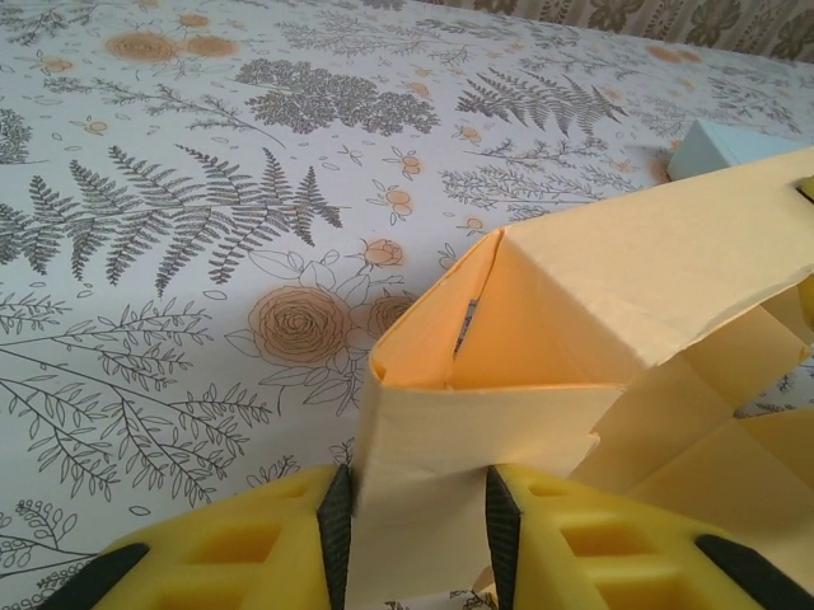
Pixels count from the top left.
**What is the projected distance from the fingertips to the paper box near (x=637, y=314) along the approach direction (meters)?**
0.009

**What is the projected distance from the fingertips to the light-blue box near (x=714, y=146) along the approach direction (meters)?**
0.244

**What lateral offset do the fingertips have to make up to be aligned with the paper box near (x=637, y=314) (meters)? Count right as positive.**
0.038

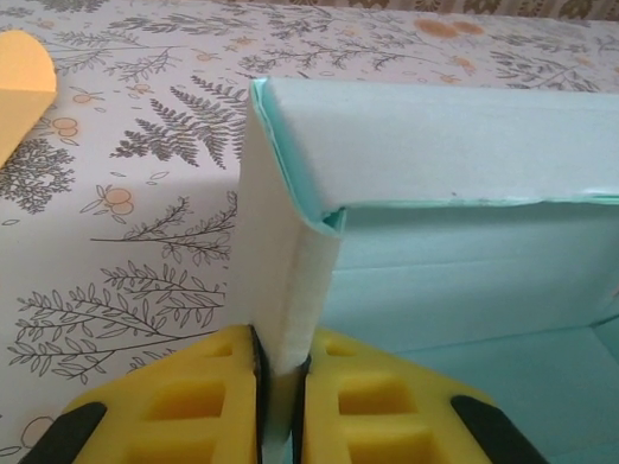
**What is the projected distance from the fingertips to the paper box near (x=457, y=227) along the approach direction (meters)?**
0.037

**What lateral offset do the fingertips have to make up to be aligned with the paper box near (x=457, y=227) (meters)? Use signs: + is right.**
0.049

